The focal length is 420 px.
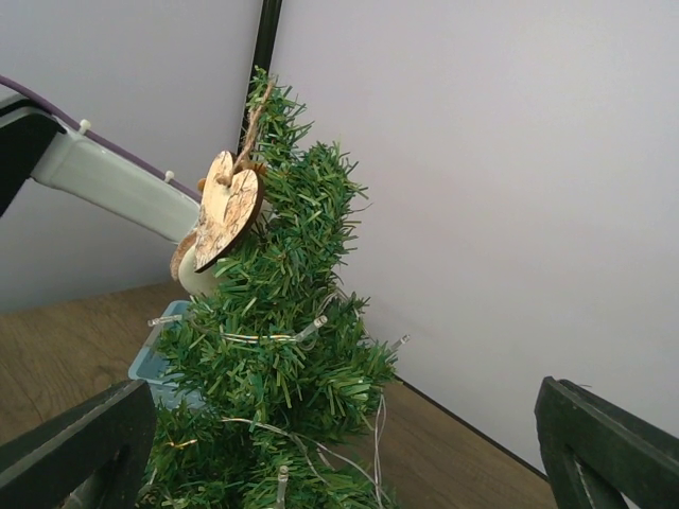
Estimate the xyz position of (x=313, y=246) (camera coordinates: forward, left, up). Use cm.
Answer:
(25.6, 1.5, 0.5)

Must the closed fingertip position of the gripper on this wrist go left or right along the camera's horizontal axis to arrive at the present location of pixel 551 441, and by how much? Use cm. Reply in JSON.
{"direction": "right", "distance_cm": 4.5}

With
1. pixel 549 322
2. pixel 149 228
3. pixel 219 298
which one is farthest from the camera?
pixel 549 322

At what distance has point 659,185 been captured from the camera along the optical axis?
0.552 metres

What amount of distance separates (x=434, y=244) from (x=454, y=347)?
0.194 metres

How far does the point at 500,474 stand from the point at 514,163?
493 millimetres

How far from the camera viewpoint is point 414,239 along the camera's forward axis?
0.783 metres

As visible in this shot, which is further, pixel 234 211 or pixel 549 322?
pixel 549 322

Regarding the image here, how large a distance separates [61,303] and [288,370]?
0.725 metres

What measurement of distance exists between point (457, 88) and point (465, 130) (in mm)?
72

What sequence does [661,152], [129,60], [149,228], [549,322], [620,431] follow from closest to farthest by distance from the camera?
1. [620,431]
2. [149,228]
3. [661,152]
4. [549,322]
5. [129,60]

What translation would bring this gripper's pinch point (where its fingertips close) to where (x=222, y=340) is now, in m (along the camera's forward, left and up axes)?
(0.137, 0.066, -0.014)

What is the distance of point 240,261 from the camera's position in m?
0.247

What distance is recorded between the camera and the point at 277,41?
0.921 metres

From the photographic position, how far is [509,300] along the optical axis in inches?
27.27

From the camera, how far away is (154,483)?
9.36 inches

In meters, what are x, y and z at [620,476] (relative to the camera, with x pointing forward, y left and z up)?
(0.068, -0.047, -0.037)

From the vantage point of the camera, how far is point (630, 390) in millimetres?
606

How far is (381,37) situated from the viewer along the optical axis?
0.767 metres

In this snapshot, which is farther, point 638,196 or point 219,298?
point 638,196

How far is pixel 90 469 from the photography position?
0.073 m

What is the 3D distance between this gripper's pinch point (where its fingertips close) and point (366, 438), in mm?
607

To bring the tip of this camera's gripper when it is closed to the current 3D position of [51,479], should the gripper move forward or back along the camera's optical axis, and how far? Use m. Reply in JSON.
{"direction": "back", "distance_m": 0.031}

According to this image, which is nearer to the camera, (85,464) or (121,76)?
(85,464)

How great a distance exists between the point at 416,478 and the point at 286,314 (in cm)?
47.3

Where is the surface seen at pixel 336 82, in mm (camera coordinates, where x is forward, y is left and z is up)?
(840, 1, 351)

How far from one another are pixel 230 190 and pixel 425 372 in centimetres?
66.2
